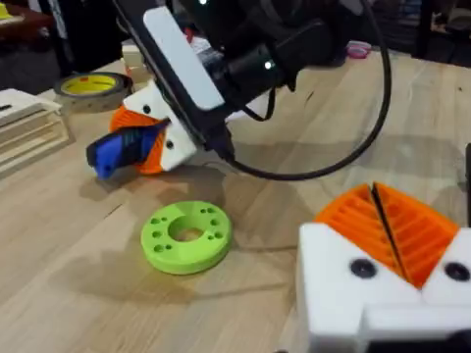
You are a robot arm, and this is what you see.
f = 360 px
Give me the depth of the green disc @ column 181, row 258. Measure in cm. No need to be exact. 33 cm.
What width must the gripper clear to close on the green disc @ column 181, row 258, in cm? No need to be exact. 8 cm.
